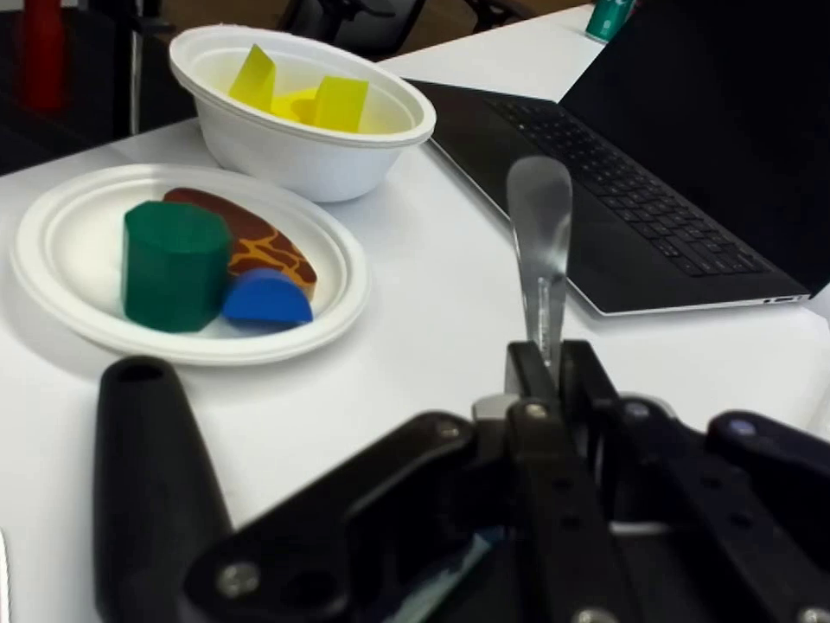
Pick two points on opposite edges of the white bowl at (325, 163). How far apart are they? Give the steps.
Actual size ≈ 12.4 cm
Opposite edges: (171, 67), (399, 152)
Size in pixels = √((399 - 171)² + (152 - 67)²) = 243 px
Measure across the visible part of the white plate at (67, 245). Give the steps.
Actual size ≈ 14.5 cm
Opposite edges: (18, 230), (365, 299)
Size in pixels = √((365 - 18)² + (299 - 230)²) = 354 px
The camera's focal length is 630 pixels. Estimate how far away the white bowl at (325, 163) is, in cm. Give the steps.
Depth = focal length × actual size / size in pixels = 630 × 12.4 / 243 = 32.1 cm
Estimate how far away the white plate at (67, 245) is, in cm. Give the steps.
Depth = focal length × actual size / size in pixels = 630 × 14.5 / 354 = 25.8 cm
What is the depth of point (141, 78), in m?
0.386
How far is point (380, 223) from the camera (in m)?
0.391
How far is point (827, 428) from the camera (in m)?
0.324
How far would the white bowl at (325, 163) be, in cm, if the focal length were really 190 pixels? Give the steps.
Depth = focal length × actual size / size in pixels = 190 × 12.4 / 243 = 9.7 cm
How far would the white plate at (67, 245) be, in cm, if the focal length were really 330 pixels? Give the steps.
Depth = focal length × actual size / size in pixels = 330 × 14.5 / 354 = 13.5 cm
